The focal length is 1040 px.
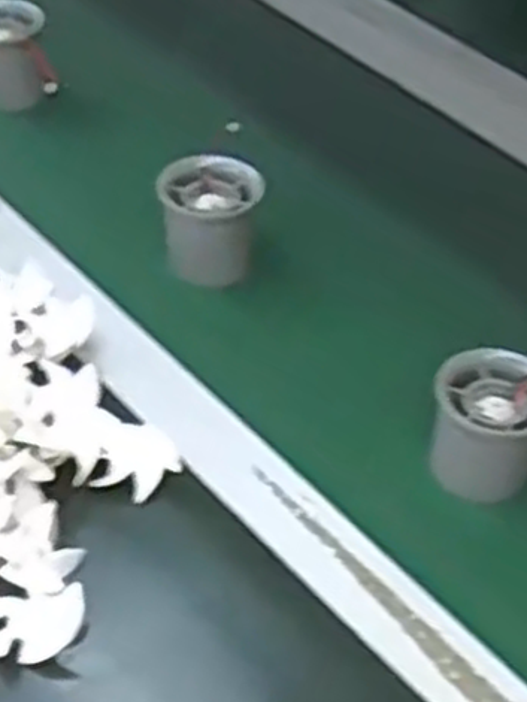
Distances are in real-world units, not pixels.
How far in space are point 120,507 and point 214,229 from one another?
184 mm

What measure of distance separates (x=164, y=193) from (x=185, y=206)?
14 mm

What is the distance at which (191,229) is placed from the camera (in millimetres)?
601

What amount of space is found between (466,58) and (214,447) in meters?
0.412

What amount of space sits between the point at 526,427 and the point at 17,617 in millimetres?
242

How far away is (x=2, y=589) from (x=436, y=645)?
19.1cm

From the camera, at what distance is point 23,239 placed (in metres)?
0.624

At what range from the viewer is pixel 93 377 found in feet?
1.777

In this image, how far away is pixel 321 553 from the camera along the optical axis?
18.58 inches

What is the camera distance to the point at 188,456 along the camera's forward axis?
50.6 cm

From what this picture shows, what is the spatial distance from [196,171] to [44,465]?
20.8cm

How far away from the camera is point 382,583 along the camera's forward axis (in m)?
0.458

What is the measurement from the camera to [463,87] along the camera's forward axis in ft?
2.432

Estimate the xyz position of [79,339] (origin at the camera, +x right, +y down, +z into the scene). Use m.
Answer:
(-0.096, -0.004, 0.557)

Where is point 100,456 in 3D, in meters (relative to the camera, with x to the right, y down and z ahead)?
(-0.077, 0.050, 0.494)

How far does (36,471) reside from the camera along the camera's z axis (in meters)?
0.482

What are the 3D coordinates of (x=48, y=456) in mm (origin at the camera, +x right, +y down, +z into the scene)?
(-100, 50, 489)

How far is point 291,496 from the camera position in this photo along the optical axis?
49.4cm
